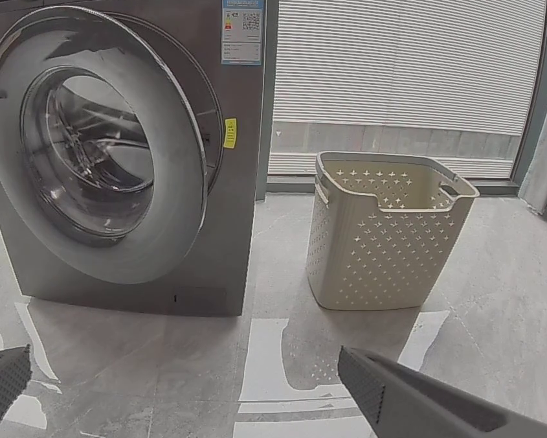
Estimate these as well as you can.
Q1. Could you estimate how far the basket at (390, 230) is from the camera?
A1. 78.0 cm

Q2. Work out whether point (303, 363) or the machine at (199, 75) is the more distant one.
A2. point (303, 363)

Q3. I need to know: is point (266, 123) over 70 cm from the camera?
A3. yes

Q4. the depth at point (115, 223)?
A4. 63.1 cm

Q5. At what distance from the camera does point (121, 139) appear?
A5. 57.8 cm

